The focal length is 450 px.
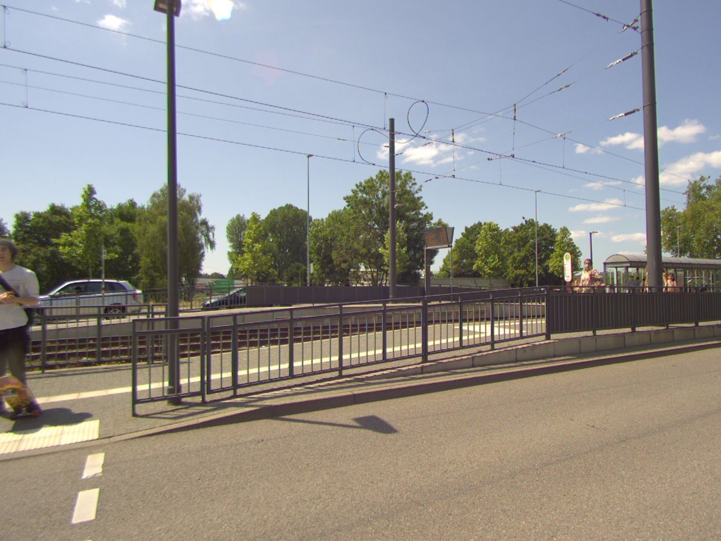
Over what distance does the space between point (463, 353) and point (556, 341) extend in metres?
2.31

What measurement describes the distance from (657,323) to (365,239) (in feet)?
173

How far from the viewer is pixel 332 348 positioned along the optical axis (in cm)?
767

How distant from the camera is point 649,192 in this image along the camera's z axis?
10800mm

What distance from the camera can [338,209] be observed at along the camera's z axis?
68.7 m

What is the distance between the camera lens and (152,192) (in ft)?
195

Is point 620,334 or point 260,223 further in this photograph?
point 260,223

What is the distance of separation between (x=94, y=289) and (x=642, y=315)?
58.0 feet

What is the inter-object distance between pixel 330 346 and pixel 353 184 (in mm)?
51755

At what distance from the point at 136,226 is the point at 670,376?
200 feet

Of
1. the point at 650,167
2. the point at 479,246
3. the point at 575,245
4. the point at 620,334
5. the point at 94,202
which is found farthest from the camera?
the point at 575,245

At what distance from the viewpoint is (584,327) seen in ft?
30.5

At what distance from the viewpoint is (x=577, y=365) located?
7.41 m

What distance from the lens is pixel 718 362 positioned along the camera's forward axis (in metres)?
7.54

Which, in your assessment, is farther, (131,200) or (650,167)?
(131,200)

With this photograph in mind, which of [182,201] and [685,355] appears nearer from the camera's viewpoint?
[685,355]

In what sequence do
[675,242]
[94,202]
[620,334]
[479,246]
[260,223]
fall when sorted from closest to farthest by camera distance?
[620,334]
[94,202]
[260,223]
[479,246]
[675,242]

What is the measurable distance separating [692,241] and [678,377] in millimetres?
73752

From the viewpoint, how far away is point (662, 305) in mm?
10195

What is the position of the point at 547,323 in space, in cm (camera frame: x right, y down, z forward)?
(349, 94, 817)

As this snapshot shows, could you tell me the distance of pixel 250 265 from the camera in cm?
3638

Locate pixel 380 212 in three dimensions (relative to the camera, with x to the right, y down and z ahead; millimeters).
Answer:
(2541, -7100, 56872)

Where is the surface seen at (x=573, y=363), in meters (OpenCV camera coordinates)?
(3.62, 1.52, 7.43)
